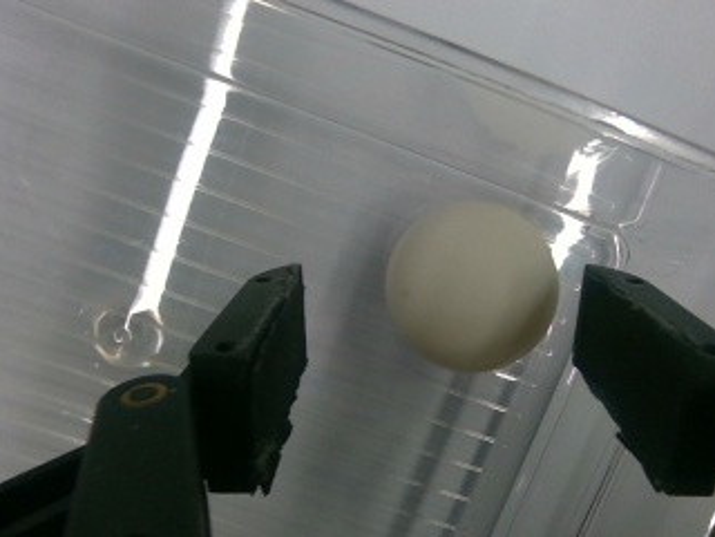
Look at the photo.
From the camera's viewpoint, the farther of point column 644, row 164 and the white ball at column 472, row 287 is point column 644, row 164.
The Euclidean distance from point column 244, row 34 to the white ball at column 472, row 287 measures 0.09 m.
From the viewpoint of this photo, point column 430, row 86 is 0.13 m away.
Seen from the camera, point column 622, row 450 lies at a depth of 0.15 m.
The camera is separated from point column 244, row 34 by 0.13 m.
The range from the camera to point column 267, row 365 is 0.08 m.
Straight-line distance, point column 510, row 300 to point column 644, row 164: 0.07 m.
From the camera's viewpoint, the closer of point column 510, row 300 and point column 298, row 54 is point column 510, row 300.
